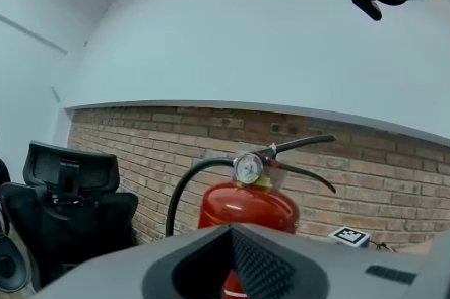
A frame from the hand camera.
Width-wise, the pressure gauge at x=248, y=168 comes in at 1.3 inches.
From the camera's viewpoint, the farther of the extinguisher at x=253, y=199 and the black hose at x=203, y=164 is the black hose.
